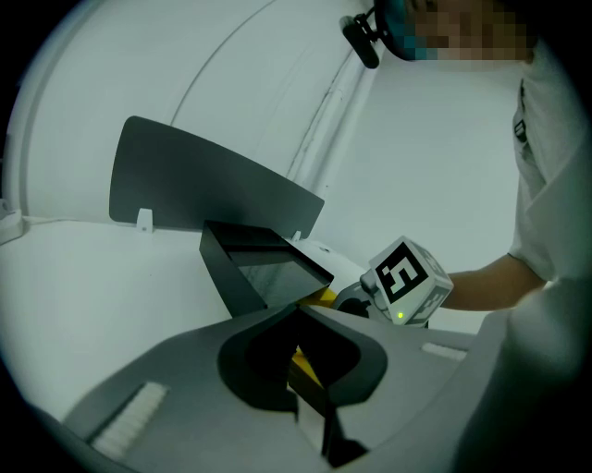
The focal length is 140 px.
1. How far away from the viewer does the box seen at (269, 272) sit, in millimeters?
242 millimeters
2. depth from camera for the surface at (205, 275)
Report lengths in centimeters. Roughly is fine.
24 centimeters
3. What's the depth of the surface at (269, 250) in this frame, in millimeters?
320 millimeters
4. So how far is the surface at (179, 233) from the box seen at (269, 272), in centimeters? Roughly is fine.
29 centimeters
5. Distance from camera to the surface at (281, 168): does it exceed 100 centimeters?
no
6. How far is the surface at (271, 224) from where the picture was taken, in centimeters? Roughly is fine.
55 centimeters
